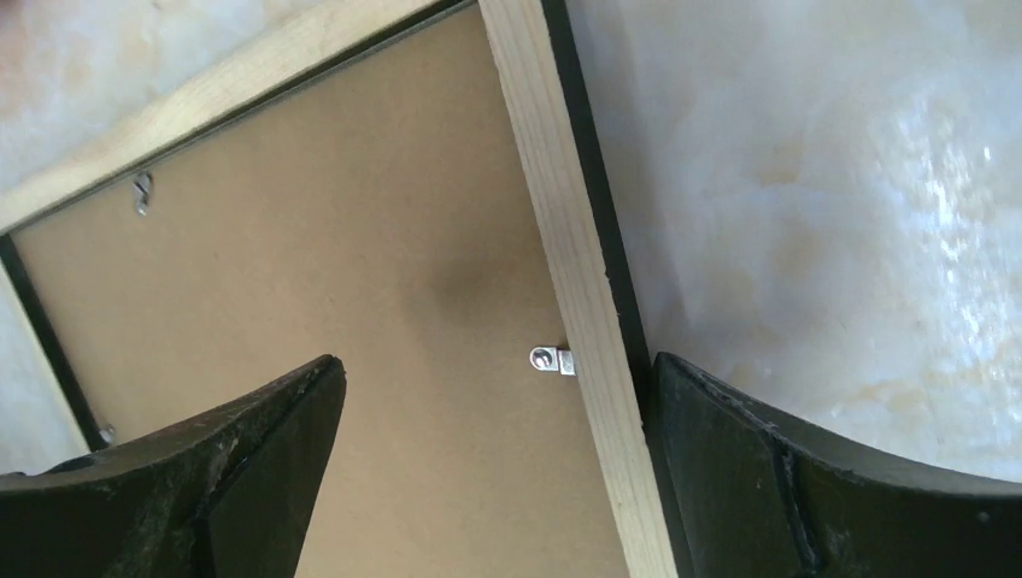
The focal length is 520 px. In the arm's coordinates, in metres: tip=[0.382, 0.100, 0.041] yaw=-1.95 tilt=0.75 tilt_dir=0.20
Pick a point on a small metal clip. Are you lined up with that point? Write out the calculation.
Small metal clip: at (547, 358)
Where the gripper would land if it went straight down: (528, 342)
Error right in the picture ≈ 0.007 m
Error up in the picture ≈ -0.004 m
Picture right, in the arm's axes = (cos(yaw), sin(yaw)) = (cos(-1.95), sin(-1.95)) = (-0.370, -0.929)
Picture up, in the arm's axes = (-sin(yaw), cos(yaw)) = (0.929, -0.370)
Move = error right × picture right + error up × picture up = 0.007 × (-0.370, -0.929) + (-0.004) × (0.929, -0.370) = (-0.006, -0.005) m
Goal = tip + move = (0.382, 0.100) + (-0.006, -0.005) = (0.376, 0.095) m
Length of the move = √((-0.006)² + (-0.005)²) = 0.008 m
Lined up (within 0.02 m)? 0.008 < 0.02, so yes
